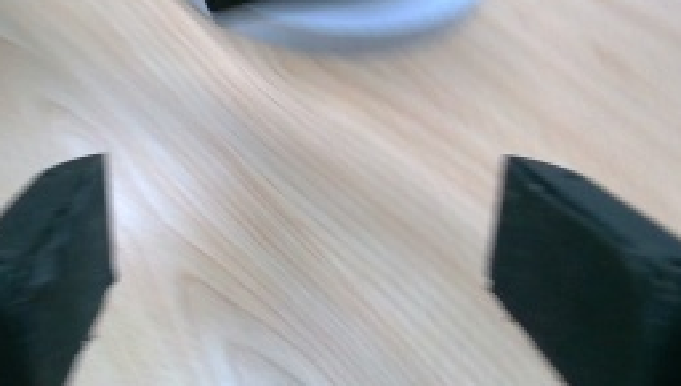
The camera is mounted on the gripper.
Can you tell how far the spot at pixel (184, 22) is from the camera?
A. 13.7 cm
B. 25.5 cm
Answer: B
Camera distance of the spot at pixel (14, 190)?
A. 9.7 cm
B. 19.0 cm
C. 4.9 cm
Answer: B
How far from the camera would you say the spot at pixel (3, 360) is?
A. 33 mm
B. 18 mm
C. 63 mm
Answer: C
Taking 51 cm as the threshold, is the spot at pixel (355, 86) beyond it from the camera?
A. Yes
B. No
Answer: B
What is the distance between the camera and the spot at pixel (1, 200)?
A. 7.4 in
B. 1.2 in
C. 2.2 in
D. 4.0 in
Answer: A
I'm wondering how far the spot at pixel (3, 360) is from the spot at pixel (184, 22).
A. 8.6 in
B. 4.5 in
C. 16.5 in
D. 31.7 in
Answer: A
